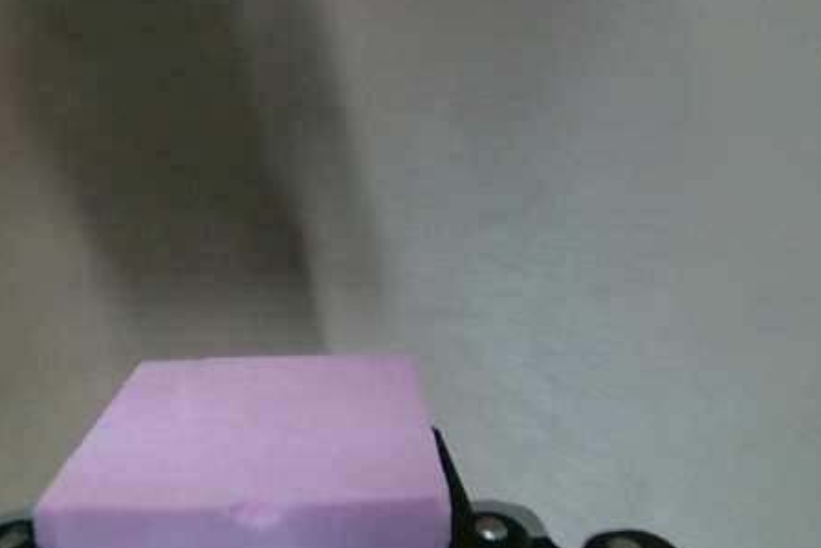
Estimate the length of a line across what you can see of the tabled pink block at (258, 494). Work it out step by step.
Physical span ≈ 6.1 cm
Edges: (44, 494), (448, 494)
Span in the image = 448 − 44 = 404 px
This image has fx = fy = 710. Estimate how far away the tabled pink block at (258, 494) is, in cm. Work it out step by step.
Distance = focal length × physical span ÷ span in the image = 710 × 6.1 ÷ 404 = 10.7 cm
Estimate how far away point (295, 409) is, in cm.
13.4
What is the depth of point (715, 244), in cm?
24.9
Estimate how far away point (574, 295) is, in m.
0.253
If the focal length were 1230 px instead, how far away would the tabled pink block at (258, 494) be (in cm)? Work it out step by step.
Distance = focal length × physical span ÷ span in the image = 1230 × 6.1 ÷ 404 = 18.6 cm
